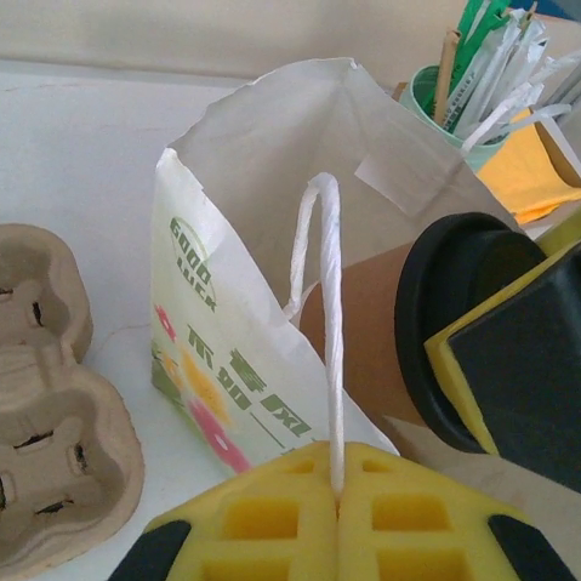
Operator: If the hand keeps moving straight where it points, how far until the fingertips are level with the brown pulp cup carrier?
Robot: about 14.6 centimetres
Operator: If the hand keeps moving straight where it points, how far until the fingertips are level with the paper bag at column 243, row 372?
Robot: about 8.2 centimetres
Operator: Distance and direction, both horizontal and vertical, from the gripper's aim to the brown pulp cup carrier?
Robot: left 18.1 centimetres and down 15.6 centimetres
Operator: Relative to my gripper, is the paper bag on the left or the right?
Robot: left
